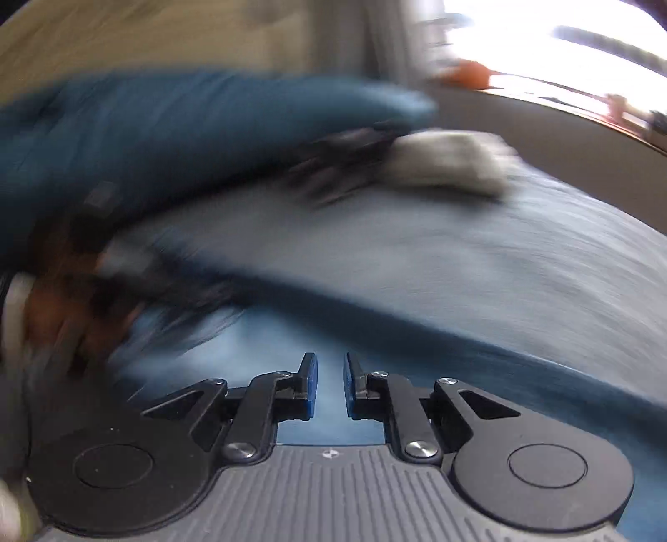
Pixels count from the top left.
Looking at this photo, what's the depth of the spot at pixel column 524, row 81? Around 133.7 centimetres.
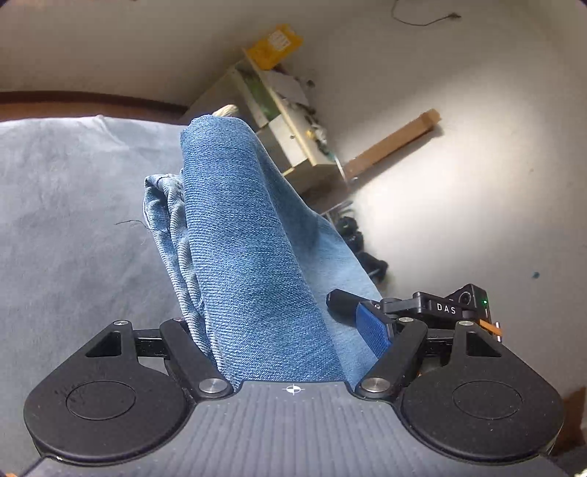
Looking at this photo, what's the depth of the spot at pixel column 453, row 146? Around 134.1 centimetres.
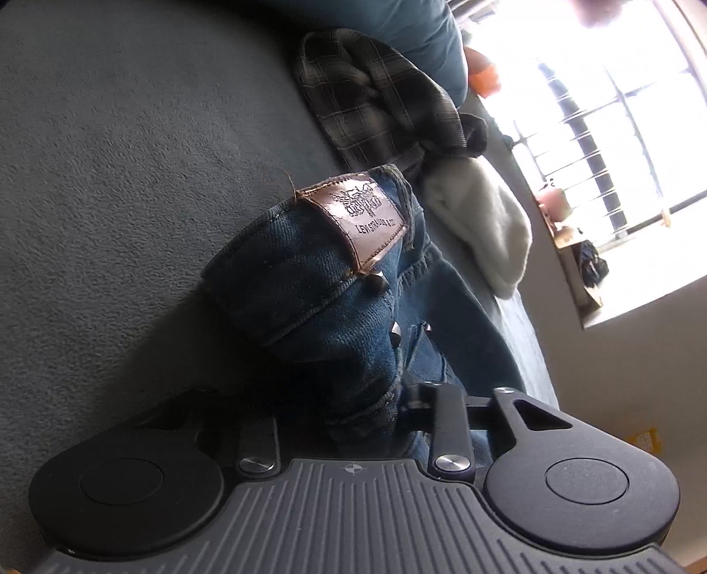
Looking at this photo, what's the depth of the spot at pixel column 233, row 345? Around 11.8 centimetres.
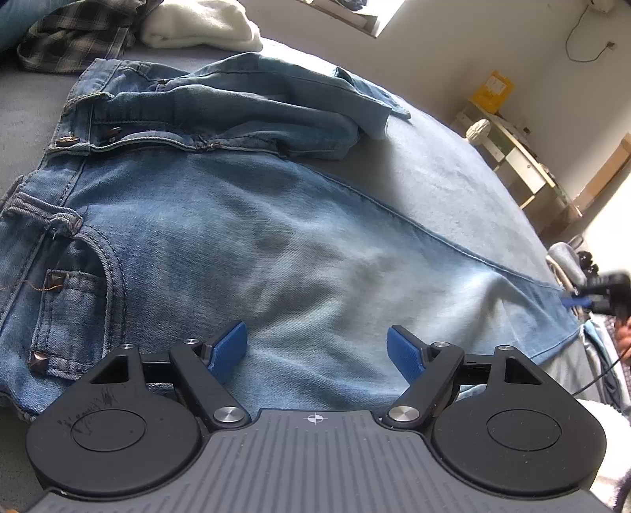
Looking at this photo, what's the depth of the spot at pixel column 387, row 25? Around 113.3 centimetres.
